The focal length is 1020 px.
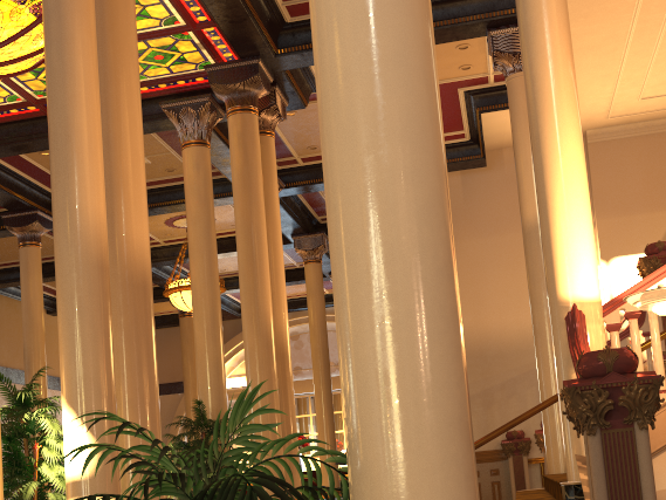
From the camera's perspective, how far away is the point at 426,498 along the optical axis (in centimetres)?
256

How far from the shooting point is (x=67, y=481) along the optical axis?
20.8 feet

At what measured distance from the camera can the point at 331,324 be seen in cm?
2856

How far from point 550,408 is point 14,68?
271 inches

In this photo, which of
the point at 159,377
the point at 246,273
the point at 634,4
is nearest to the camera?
the point at 246,273

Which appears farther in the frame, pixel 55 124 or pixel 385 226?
pixel 55 124

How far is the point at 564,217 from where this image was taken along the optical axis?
6.91 m

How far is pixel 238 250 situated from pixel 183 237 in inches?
359

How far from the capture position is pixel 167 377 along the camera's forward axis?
95.8 feet

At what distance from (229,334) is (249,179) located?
58.8 ft

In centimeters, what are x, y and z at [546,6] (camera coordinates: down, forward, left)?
(-166, 724, -145)

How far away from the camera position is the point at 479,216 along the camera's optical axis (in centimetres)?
1713

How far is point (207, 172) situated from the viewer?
12.7 metres

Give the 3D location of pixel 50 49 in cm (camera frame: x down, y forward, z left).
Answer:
(-132, 695, 189)

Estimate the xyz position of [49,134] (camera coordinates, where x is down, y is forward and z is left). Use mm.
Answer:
(-762, 6873, 1889)

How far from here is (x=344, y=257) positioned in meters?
2.77

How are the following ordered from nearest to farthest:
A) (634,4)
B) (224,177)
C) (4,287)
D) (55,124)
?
(55,124)
(634,4)
(224,177)
(4,287)

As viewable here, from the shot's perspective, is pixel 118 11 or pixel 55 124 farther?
pixel 118 11

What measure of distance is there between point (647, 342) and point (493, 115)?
752cm

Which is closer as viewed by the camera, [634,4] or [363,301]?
[363,301]

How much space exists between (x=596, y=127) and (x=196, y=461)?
48.5 ft

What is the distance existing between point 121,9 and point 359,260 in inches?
225

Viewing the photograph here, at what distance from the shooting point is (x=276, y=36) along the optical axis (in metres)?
11.7
